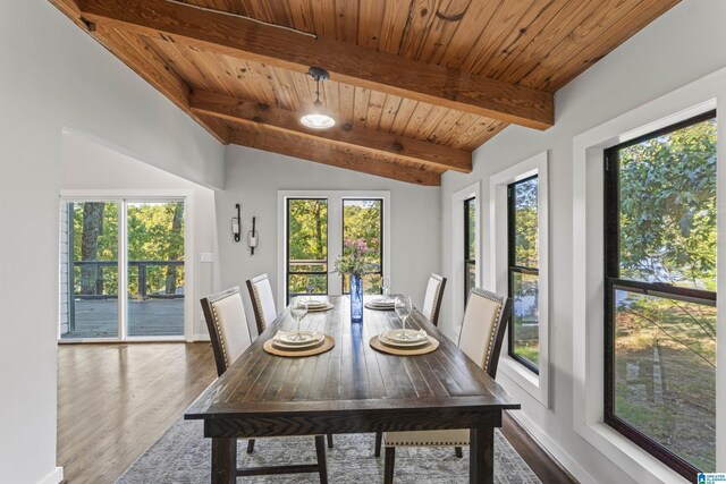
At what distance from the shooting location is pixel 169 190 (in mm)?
4500

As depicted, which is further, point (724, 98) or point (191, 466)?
point (191, 466)

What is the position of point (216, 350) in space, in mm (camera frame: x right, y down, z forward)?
(-752, 557, 1769)

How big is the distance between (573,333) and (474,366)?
30.9 inches

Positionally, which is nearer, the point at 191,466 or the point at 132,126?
the point at 191,466

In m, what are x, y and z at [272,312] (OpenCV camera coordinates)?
(-0.79, 0.61, 3.01)

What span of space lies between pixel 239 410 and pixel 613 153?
210 centimetres

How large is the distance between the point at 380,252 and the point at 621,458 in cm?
337

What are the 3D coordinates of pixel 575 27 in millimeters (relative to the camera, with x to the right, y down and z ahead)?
(954, -961, 1550)

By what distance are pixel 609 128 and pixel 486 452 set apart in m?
1.55

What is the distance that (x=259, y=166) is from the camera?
4.54 m

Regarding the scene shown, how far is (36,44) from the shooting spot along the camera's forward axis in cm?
168

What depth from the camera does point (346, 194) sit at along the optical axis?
15.0 feet

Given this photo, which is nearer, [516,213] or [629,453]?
[629,453]

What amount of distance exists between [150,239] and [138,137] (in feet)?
8.07

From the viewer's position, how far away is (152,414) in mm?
2725

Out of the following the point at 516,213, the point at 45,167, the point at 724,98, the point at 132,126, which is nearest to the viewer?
the point at 724,98

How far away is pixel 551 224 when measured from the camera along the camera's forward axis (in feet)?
7.18

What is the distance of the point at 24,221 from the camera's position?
1.65 metres

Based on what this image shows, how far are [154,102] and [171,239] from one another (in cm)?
232

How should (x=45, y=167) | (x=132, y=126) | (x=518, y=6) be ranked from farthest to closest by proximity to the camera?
(x=132, y=126), (x=45, y=167), (x=518, y=6)

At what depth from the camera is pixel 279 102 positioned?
3.26 m

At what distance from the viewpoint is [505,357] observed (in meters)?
2.91
